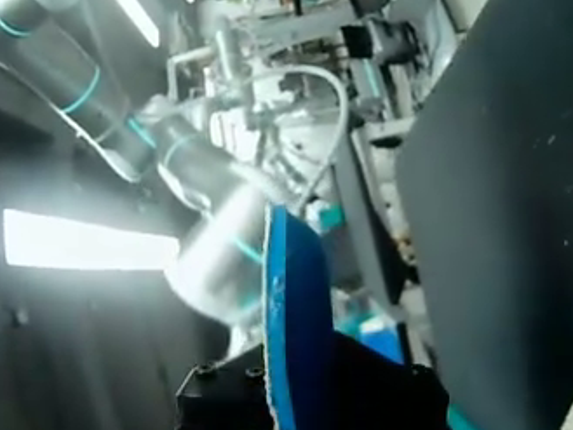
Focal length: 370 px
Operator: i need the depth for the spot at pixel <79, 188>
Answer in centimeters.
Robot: roughly 348.7 cm
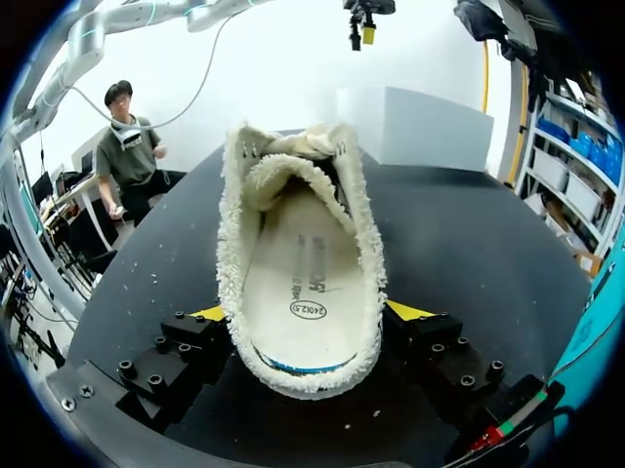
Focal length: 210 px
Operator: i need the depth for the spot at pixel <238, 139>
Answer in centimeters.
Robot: roughly 10.2 cm
